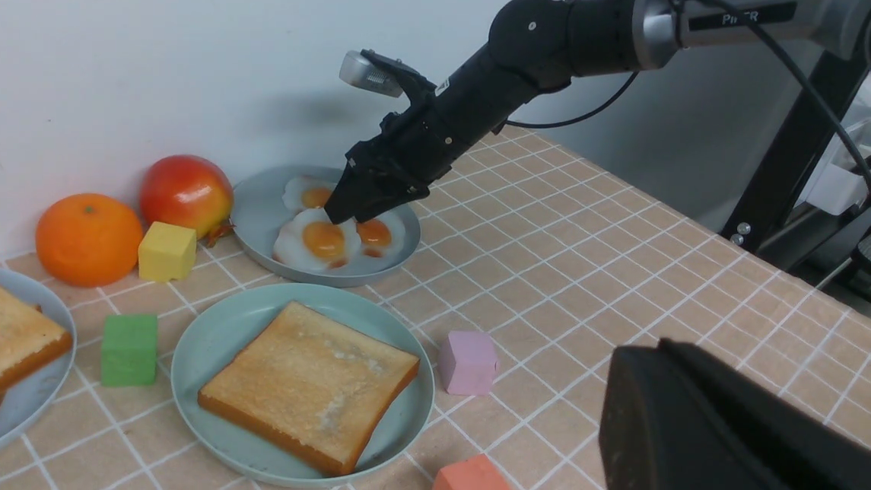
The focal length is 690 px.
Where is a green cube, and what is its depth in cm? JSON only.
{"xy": [128, 348], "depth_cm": 47.2}
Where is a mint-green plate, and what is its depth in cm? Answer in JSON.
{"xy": [233, 321], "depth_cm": 55.6}
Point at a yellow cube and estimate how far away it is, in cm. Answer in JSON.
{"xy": [166, 251], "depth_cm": 55.6}
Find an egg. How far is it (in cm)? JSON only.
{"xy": [318, 245], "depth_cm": 63.2}
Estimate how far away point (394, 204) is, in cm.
60.5
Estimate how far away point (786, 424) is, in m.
0.087
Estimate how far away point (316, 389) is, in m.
0.480
